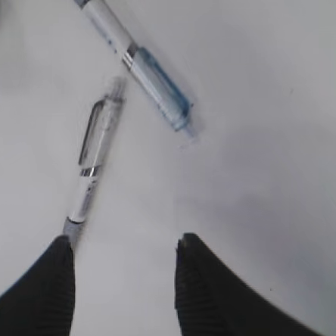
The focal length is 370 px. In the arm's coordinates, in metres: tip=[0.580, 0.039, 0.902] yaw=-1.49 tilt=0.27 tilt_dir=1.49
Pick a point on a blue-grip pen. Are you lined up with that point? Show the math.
Blue-grip pen: at (144, 63)
Spot straight below the gripper: (168, 144)
Offset right in the image ≈ -0.014 m
Offset up in the image ≈ 0.045 m
Image right, in the arm's axes = (cos(yaw), sin(yaw)) = (cos(-1.49), sin(-1.49)) = (0.081, -0.997)
Image up, in the arm's axes = (-sin(yaw), cos(yaw)) = (0.997, 0.081)
Move = offset right * image right + offset up * image up = -0.014 * (0.081, -0.997) + 0.045 * (0.997, 0.081) = (0.044, 0.018) m
Goal = tip + move = (0.580, 0.039) + (0.044, 0.018) = (0.624, 0.057) m
Distance to move = sqrt(0.044^2 + 0.018^2) = 0.048 m
Lined up (within 0.02 m)? 0.048 >= 0.02, so no
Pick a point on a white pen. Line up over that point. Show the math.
White pen: at (95, 159)
Spot straight below the gripper: (168, 144)
Offset right in the image ≈ -0.043 m
Offset up in the image ≈ -0.012 m
Image right, in the arm's axes = (cos(yaw), sin(yaw)) = (cos(-1.49), sin(-1.49)) = (0.081, -0.997)
Image up, in the arm's axes = (-sin(yaw), cos(yaw)) = (0.997, 0.081)
Move = offset right * image right + offset up * image up = -0.043 * (0.081, -0.997) + (-0.012) * (0.997, 0.081) = (-0.015, 0.042) m
Goal = tip + move = (0.580, 0.039) + (-0.015, 0.042) = (0.565, 0.081) m
Distance to move = sqrt((-0.015)^2 + 0.042^2) = 0.045 m
Lined up before the move (within 0.02 m)? 0.045 >= 0.02, so no
